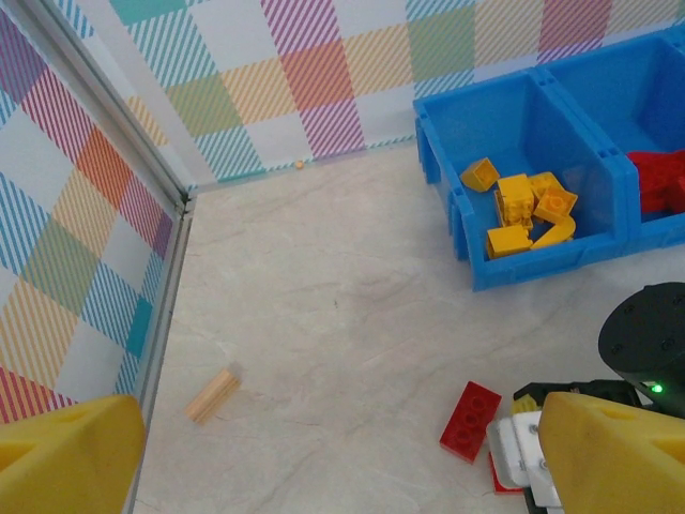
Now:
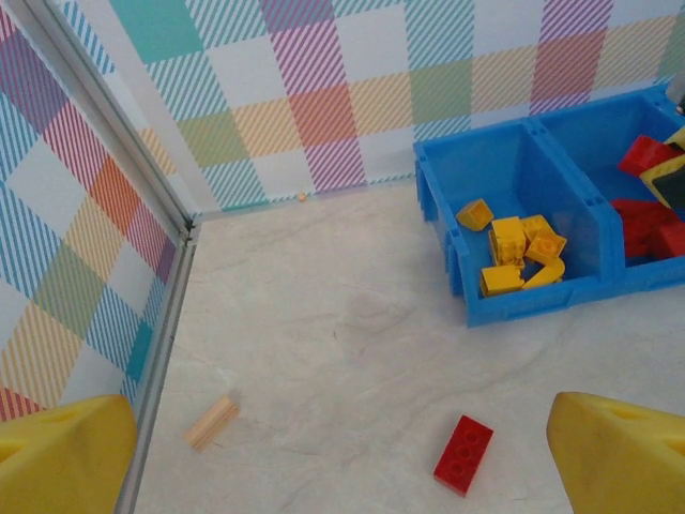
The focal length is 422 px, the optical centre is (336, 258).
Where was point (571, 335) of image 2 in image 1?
[582, 296]
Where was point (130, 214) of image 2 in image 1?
[121, 188]
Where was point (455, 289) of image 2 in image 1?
[459, 252]
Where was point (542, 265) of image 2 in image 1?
[551, 223]
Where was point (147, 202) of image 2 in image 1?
[139, 175]
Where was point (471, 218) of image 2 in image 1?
[476, 179]
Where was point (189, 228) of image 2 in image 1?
[185, 201]
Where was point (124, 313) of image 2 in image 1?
[121, 288]
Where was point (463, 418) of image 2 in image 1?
[470, 384]
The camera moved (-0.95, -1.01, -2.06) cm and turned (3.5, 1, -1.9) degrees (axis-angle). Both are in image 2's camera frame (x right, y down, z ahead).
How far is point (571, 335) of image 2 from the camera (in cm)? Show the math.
Match in image 1: (582, 296)
Lens distortion: small
Corrected for the turn = (582, 296) rotated by (-3.5, -1, 1.9) degrees = (572, 330)
Parallax in y = 330 - 335 = -5 px, too small to triangulate
Depth ≈ 46.2 cm
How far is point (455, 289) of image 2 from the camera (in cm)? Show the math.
Match in image 1: (459, 252)
Lens distortion: small
Corrected for the turn = (459, 252) rotated by (-3.5, -1, 1.9) degrees = (451, 282)
Parallax in y = 282 - 289 = -7 px, too small to triangulate
Depth ≈ 50.9 cm
